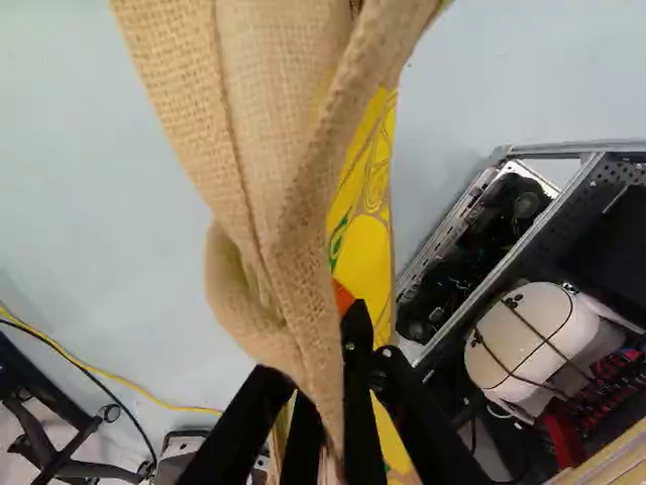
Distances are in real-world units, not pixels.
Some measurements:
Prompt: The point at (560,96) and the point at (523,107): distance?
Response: About 0.085 meters

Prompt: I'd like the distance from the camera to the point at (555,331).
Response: About 0.259 meters

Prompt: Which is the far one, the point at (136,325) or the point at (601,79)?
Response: The point at (136,325)

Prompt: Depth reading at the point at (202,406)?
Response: About 0.939 meters

